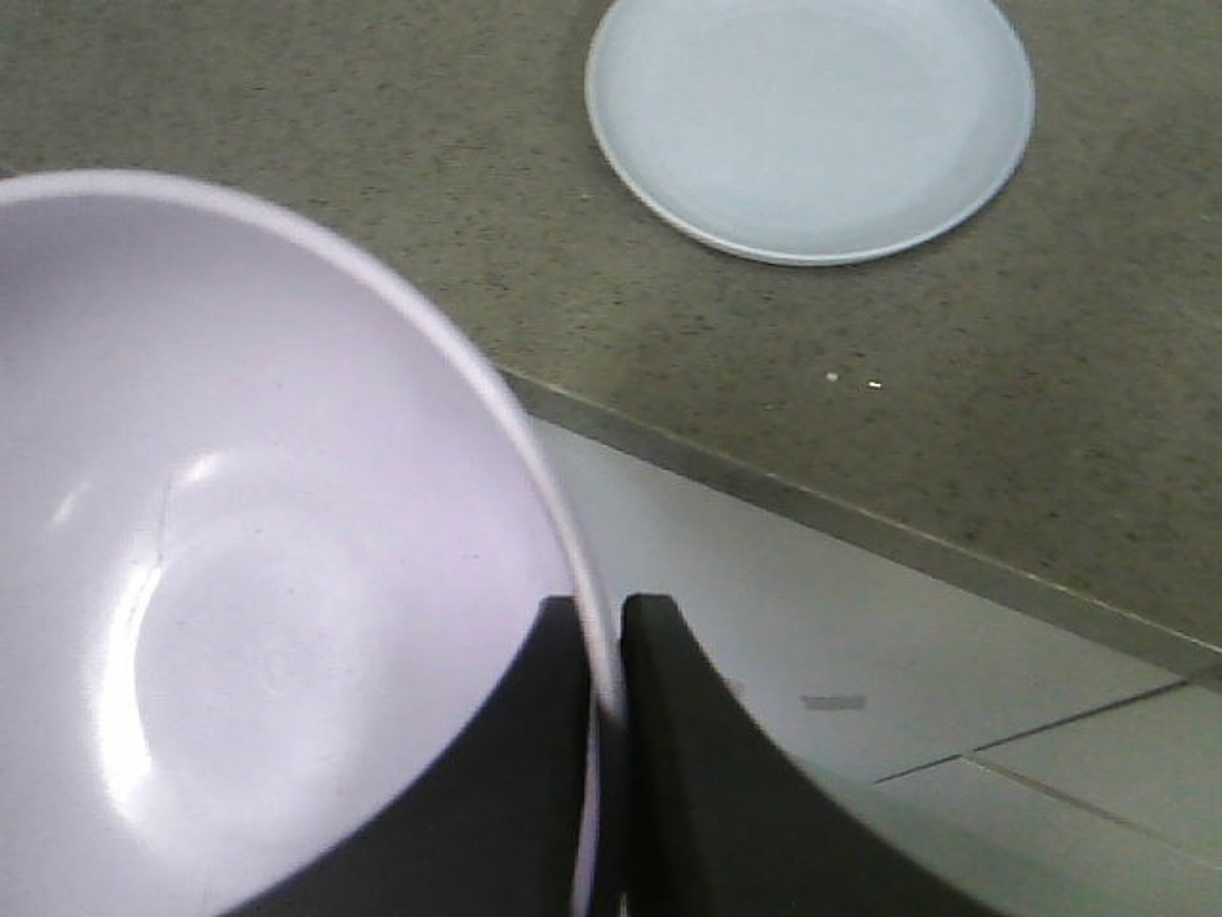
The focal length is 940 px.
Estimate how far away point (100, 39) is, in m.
0.535
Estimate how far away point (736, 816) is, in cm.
7.1
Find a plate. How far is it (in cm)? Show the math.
Position in the image: (795, 132)
Edge pixels: (594, 132), (1030, 132)
Size in pixels = 1030 - 594 = 436 px
Physical size ~ 20.9 cm
Distance from the camera = focal length * physical size / size in pixels = 940 * 20.9 / 436 = 45.1 cm
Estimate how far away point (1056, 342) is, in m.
0.427
